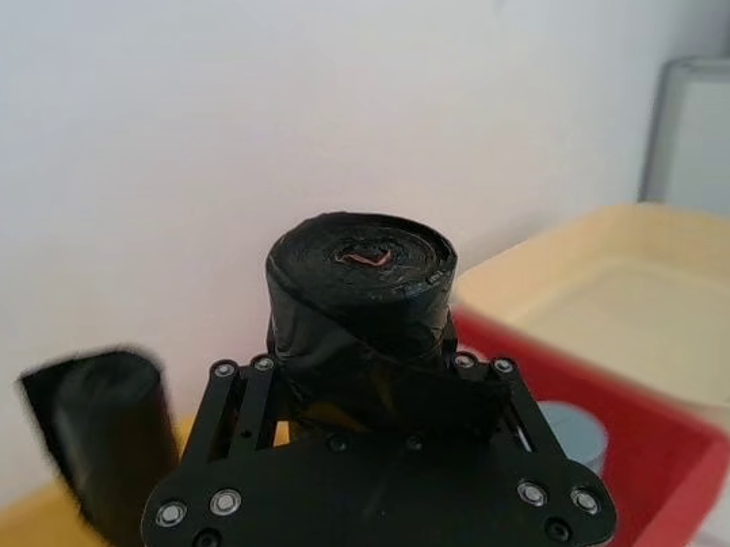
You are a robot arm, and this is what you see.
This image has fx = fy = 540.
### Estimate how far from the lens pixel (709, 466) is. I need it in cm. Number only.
27.5

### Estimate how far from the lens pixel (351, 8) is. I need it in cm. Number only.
36.4

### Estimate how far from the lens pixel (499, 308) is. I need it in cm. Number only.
50.2

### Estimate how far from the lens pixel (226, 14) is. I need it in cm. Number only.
31.1

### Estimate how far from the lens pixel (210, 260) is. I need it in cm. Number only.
36.0

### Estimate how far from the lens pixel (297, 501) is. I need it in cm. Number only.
10.9

